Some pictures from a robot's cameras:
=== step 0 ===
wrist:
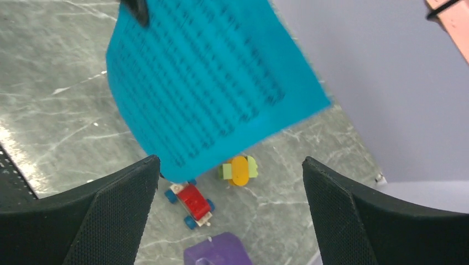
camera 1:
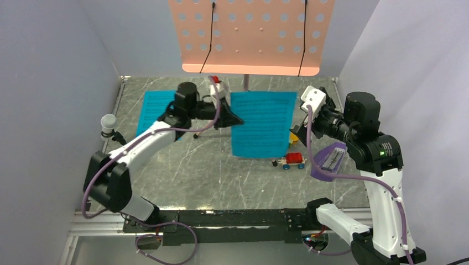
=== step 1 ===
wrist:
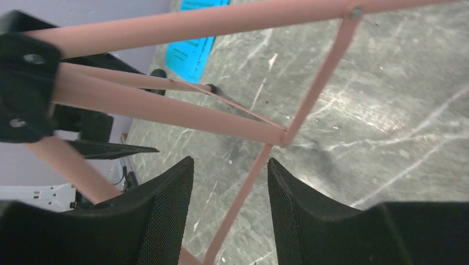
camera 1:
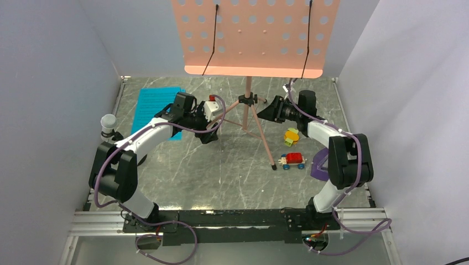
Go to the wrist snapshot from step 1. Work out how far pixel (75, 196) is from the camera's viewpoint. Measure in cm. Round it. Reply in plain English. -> The scene depth at pixel (75, 196) is 52 cm.
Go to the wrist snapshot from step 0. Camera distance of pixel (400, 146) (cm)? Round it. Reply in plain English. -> The scene depth at pixel (400, 146) is 64 cm.
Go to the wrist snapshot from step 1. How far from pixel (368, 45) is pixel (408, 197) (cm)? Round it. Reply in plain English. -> In the real scene, pixel (408, 197) and pixel (368, 45) are separated by 15 cm, point to point.
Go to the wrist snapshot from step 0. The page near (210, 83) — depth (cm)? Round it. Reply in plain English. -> Relative to the camera, the page near (210, 83) sits at a depth of 24 cm.
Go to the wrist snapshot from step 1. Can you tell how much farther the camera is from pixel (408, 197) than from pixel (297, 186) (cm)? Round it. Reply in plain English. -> Compared with pixel (297, 186), pixel (408, 197) is farther from the lens by 10 cm.
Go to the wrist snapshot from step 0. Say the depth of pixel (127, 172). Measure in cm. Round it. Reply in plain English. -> The camera is separated from pixel (127, 172) by 11 cm.
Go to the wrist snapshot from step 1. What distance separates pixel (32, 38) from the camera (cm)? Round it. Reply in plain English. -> The picture puts pixel (32, 38) at a depth of 10 cm.
